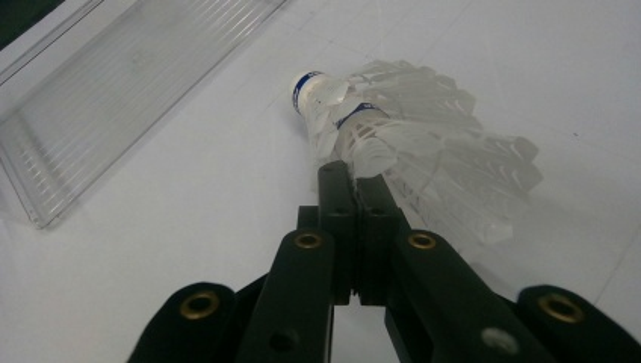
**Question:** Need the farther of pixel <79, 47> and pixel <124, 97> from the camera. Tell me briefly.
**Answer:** My answer is pixel <79, 47>.

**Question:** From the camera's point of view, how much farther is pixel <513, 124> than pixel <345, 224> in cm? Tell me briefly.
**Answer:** Depth difference is 8 cm.

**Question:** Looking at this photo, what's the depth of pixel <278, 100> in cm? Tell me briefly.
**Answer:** Depth: 20 cm.

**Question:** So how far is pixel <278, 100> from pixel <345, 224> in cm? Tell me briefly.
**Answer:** Just about 14 cm.

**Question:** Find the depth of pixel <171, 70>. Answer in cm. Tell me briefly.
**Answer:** Roughly 25 cm.

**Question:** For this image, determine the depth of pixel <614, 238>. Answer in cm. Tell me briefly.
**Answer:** Close to 12 cm.

